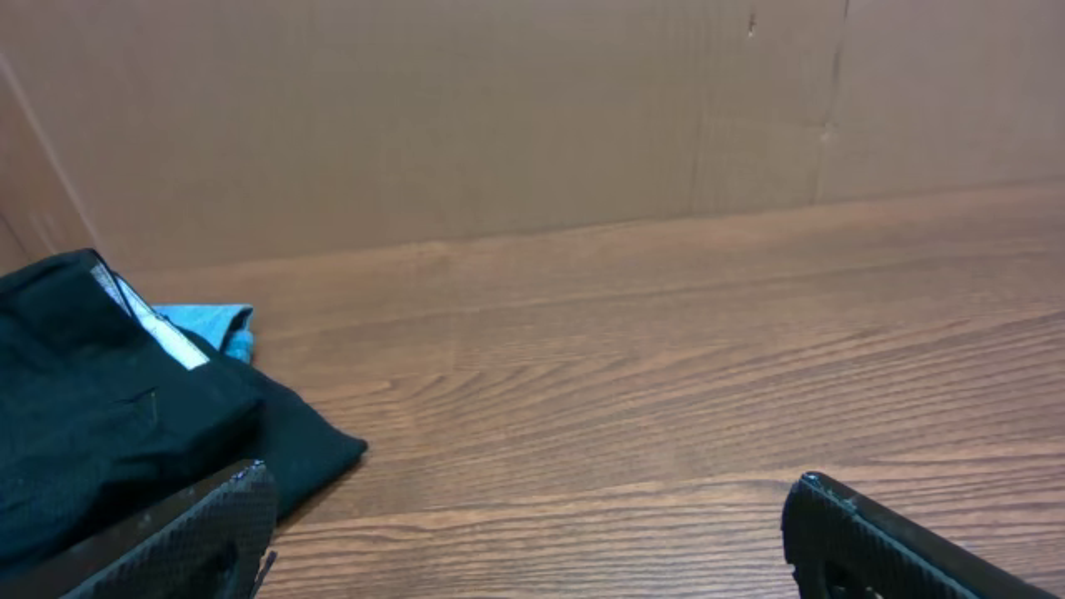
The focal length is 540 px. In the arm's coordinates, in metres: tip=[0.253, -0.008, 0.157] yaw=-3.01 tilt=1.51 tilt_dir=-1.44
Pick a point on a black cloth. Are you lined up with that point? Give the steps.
Black cloth: pixel (123, 423)
Spot straight below the gripper: below the image
Gap right in the image ≈ -0.214 m
Gap up in the image ≈ 0.137 m
Image right, in the arm's axes = (cos(yaw), sin(yaw)) = (cos(-3.01), sin(-3.01)) = (-0.991, -0.131)
Image up, in the arm's axes = (-sin(yaw), cos(yaw)) = (0.131, -0.991)
Move = gap right * image right + gap up * image up = -0.214 * (-0.991, -0.131) + 0.137 * (0.131, -0.991) = (0.230, -0.108) m
New position = tip + move = (0.253, -0.008) + (0.230, -0.108) = (0.483, -0.116) m
Distance to move = sqrt(0.230^2 + (-0.108)^2) = 0.254 m
Lined up (within 0.02 m)? 0.254 >= 0.02, so no
